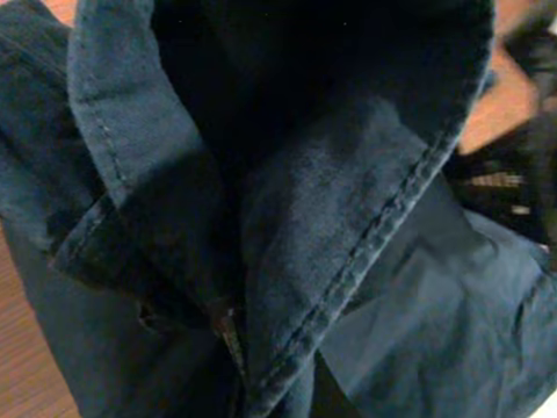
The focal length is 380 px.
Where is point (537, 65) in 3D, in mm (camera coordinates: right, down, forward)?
(118, -65, 172)

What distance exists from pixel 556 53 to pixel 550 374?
0.241 metres

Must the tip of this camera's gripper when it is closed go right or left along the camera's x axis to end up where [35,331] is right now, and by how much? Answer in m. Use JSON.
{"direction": "left", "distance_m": 0.125}

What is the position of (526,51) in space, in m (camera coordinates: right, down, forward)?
(0.112, -0.071, 0.172)

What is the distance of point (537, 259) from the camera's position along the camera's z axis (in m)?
0.296

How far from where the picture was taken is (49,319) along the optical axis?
7.58 inches

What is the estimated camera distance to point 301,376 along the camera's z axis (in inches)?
2.62

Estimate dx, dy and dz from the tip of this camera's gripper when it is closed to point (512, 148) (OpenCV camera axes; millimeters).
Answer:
(128, -67, 108)

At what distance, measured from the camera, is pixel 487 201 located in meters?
0.235

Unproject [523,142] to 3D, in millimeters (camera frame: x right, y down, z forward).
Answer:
(127, -35, 197)

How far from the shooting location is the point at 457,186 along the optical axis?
0.823 ft

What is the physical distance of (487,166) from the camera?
8.78 inches

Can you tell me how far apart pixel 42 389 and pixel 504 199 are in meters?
0.277

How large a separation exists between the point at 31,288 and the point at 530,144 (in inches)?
10.46

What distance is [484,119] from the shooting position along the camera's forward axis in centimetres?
30.7

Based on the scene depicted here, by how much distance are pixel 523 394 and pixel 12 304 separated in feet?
1.126

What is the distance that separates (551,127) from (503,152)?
1.17 inches

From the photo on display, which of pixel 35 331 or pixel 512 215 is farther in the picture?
pixel 512 215

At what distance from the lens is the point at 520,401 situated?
0.277m

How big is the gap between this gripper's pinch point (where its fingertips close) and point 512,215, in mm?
191

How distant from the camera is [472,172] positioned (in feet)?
0.774
